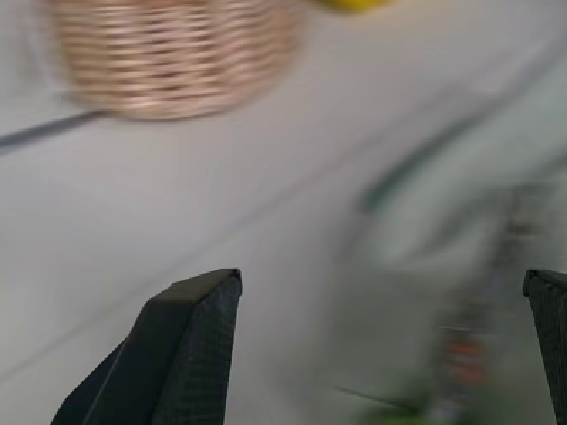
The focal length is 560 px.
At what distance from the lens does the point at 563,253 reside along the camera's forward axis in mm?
128

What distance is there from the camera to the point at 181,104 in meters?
0.404

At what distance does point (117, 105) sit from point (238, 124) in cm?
8.4

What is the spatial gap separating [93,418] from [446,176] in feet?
0.385

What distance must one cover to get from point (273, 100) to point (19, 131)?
181 mm

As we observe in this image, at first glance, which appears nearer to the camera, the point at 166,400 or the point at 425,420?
the point at 166,400

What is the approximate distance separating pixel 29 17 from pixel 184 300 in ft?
1.197

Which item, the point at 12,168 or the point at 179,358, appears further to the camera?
the point at 12,168

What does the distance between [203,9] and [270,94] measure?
9.3 centimetres

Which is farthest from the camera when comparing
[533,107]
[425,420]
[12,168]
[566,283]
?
[12,168]

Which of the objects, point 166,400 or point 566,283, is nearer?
point 166,400

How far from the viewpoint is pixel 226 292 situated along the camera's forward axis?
0.094 metres

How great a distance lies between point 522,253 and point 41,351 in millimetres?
254

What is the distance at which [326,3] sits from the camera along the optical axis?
53.0 centimetres

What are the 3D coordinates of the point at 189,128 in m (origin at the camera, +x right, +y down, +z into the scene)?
(-0.066, -0.059, 0.413)

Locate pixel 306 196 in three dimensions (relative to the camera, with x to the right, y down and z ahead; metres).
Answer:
(0.015, -0.010, 0.364)

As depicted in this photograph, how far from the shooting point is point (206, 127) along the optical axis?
0.414m

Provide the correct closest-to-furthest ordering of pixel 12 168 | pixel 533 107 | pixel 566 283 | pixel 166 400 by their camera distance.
pixel 166 400 < pixel 566 283 < pixel 533 107 < pixel 12 168

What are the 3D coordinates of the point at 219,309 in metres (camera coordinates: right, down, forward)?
(-0.010, 0.015, 0.088)

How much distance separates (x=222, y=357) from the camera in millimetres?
87

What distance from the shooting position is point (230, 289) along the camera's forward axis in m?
0.097

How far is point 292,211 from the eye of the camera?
356mm

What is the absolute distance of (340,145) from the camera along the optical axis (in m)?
0.397
